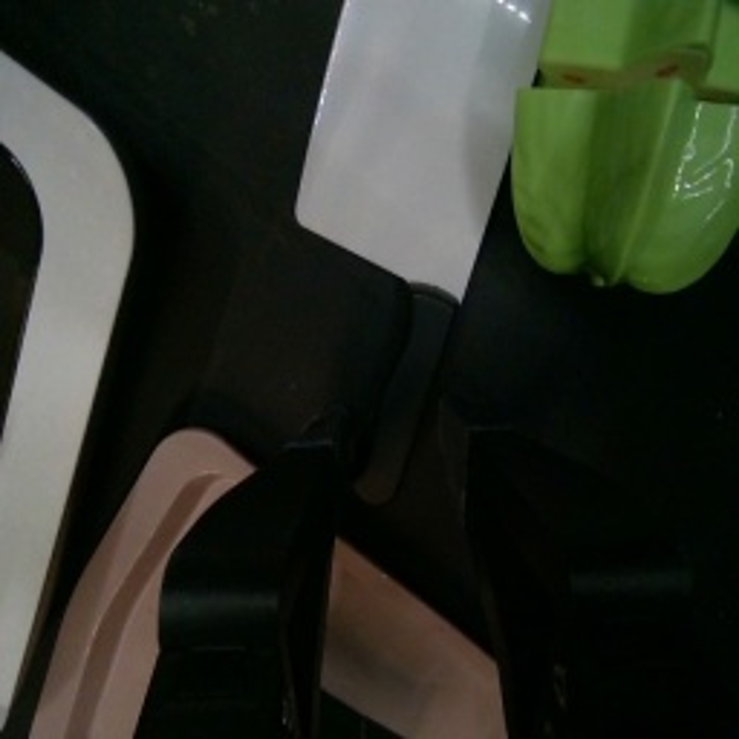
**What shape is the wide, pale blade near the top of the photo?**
It is roughly rectangular.

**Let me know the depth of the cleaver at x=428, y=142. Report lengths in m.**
About 0.12m

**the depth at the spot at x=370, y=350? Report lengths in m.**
About 0.13m

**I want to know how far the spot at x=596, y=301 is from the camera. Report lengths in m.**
About 0.13m

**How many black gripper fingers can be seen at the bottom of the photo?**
There are two black gripper fingers.

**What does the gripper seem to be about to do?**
It seems to be reaching to pick up the knife by its handle.

